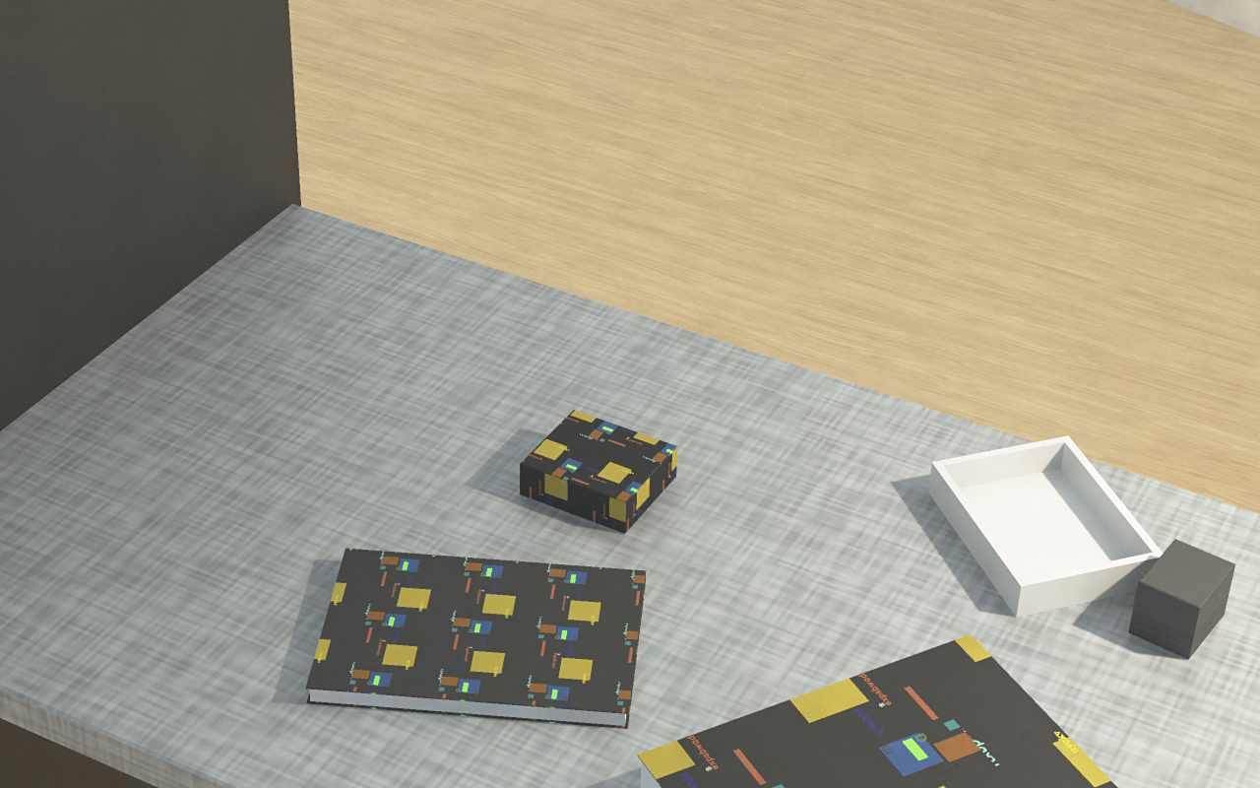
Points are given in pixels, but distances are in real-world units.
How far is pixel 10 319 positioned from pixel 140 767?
1.240ft

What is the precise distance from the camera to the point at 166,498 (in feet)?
5.397

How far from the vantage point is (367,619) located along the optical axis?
1.529m

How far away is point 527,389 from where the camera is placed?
1.761 meters

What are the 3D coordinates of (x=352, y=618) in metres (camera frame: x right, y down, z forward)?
(-0.177, 0.143, 1.530)

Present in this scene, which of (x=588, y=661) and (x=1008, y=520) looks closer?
(x=588, y=661)

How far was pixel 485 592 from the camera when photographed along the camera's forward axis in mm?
1553

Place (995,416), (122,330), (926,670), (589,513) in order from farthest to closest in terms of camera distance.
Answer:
(995,416), (122,330), (589,513), (926,670)

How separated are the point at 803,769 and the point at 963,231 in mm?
2295

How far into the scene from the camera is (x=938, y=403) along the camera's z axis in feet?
10.671

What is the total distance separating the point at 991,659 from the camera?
1.486m

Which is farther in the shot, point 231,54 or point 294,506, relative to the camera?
point 231,54

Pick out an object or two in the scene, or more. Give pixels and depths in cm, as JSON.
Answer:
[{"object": "block", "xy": [1181, 598], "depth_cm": 151.9}, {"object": "box", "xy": [598, 471], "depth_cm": 163.7}]

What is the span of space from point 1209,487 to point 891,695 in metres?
1.765

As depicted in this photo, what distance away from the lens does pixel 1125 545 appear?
162.0cm

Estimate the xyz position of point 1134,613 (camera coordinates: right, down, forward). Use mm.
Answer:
(326, 142, 1546)

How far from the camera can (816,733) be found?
1428 mm

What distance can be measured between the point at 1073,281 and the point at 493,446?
1.967 metres
